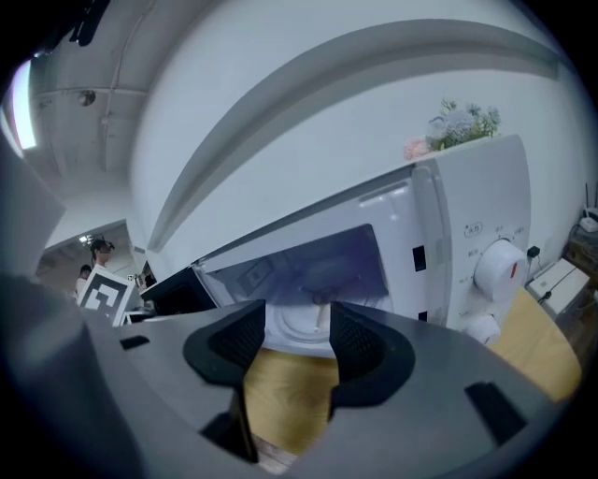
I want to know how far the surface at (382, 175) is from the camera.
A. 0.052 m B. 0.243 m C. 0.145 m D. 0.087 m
D.
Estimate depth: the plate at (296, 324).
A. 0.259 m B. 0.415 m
A.
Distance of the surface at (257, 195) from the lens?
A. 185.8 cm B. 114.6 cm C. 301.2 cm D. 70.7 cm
D.
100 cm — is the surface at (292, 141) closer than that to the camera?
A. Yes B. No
A.
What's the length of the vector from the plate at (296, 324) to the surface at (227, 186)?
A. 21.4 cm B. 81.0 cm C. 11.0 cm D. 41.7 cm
B.
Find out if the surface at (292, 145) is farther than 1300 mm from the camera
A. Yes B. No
B.
